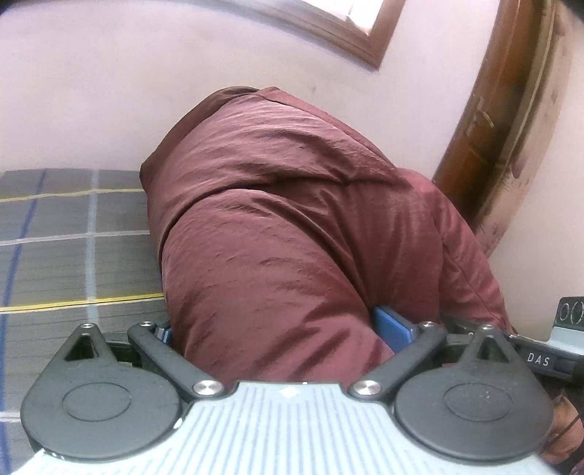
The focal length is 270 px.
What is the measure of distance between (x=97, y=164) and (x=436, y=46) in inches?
35.71

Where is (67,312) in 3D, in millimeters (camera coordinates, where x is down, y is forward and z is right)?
(65, 192, -217)

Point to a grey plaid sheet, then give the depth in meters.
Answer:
(73, 238), 0.261 meters

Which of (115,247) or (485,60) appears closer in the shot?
(115,247)

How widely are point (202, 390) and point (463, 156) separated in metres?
1.22

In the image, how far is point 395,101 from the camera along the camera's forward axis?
2.069 ft

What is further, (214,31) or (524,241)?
(524,241)

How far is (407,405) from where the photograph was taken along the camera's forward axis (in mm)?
52

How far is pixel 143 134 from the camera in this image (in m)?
0.40

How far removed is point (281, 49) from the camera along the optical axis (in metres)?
0.43

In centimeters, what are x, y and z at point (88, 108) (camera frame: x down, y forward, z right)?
(-22.9, 31.7, -33.9)

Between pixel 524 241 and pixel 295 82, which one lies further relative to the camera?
pixel 524 241

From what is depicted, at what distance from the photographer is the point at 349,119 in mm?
608

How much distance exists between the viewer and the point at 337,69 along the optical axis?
1.668 feet

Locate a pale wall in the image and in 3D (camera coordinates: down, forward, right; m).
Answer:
(110,91), at (-0.253, 0.321, -0.299)

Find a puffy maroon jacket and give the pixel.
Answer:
(285,219)

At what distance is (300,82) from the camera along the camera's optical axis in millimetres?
496

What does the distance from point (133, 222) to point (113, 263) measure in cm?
8.4

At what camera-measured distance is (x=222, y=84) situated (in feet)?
1.39

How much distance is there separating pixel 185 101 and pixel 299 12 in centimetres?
28.4
